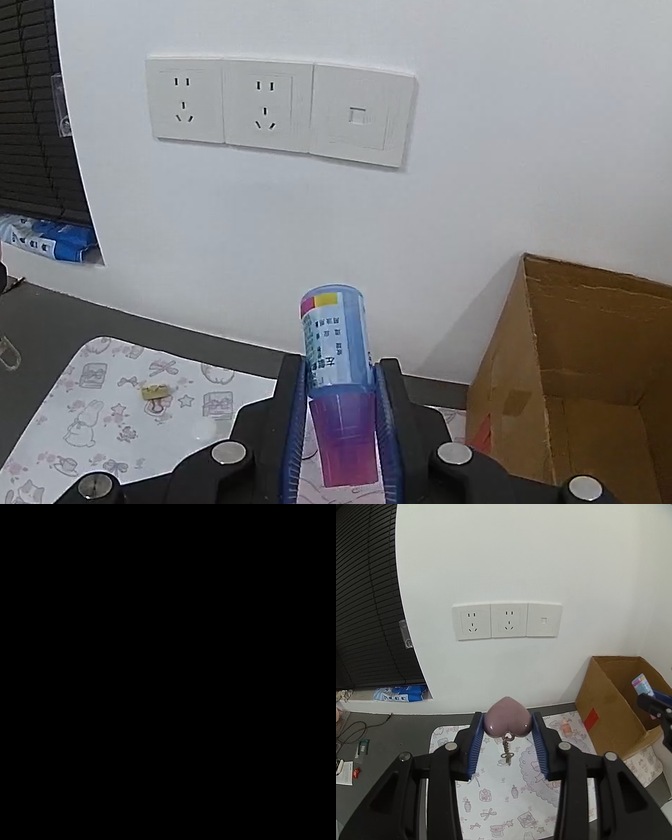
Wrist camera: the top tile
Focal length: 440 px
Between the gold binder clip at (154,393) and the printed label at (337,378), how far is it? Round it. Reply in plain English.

That's roughly 46 centimetres.

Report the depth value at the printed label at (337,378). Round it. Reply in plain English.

Roughly 12 centimetres from the viewpoint.

